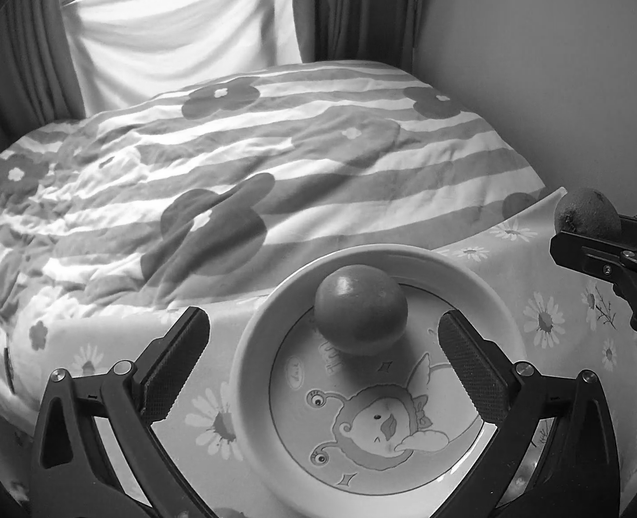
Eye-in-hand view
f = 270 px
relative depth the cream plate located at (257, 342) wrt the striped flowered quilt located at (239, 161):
-40.7 centimeters.
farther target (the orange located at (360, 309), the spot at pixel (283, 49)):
The spot at pixel (283, 49).
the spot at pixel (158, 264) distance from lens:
44.5 centimeters.
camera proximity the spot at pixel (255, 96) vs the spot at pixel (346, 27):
The spot at pixel (255, 96).
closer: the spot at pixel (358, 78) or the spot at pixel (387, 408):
The spot at pixel (387, 408).
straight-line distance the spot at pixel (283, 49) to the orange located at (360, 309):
138.3 centimeters.
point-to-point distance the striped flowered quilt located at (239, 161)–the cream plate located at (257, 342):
51.1 centimeters.
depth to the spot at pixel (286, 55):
106.0 centimeters.
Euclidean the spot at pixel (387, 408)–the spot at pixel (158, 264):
45.4 centimeters.
